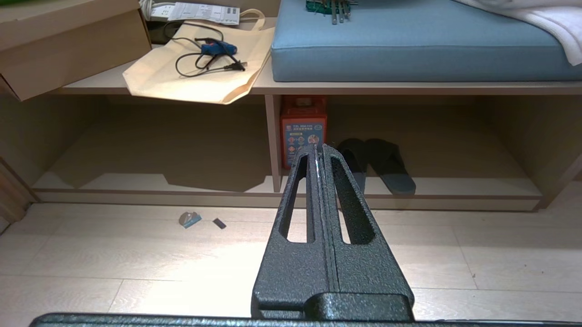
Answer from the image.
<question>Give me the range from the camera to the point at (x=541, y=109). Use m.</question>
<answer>0.884 metres</answer>
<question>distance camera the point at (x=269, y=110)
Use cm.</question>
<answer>71.1 centimetres</answer>
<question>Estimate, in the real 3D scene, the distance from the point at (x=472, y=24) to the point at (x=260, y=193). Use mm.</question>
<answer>682 millimetres</answer>
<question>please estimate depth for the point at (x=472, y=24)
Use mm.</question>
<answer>667 millimetres</answer>
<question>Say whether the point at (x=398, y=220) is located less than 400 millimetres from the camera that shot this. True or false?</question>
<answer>false</answer>
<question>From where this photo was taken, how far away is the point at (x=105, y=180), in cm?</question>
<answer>95.7 centimetres</answer>
